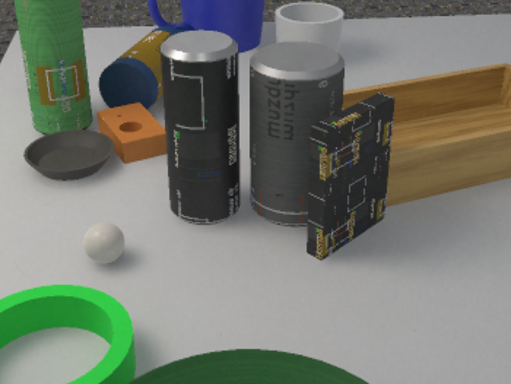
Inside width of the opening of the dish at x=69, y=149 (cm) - 6.8 cm
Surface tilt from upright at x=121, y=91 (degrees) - 0 deg
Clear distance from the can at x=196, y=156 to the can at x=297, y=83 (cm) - 0.7 cm
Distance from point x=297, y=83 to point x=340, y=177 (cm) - 6.8 cm
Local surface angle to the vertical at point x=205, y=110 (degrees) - 0 deg
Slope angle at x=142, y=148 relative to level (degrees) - 89 deg
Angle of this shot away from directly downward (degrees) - 59 deg
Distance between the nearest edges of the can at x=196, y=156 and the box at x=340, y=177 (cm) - 6.7 cm
